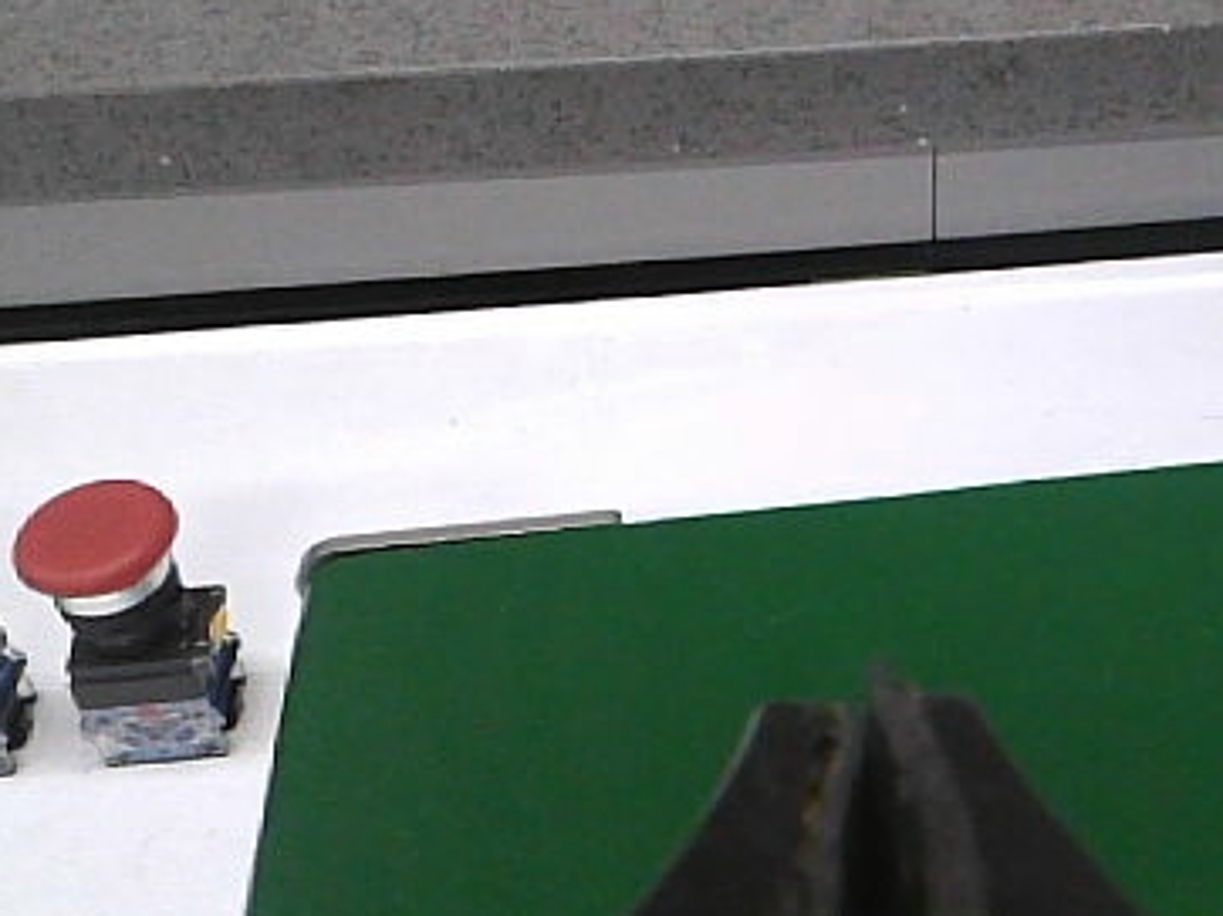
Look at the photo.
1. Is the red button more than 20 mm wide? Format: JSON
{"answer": true}
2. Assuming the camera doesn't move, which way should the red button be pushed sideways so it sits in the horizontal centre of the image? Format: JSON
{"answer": "right"}
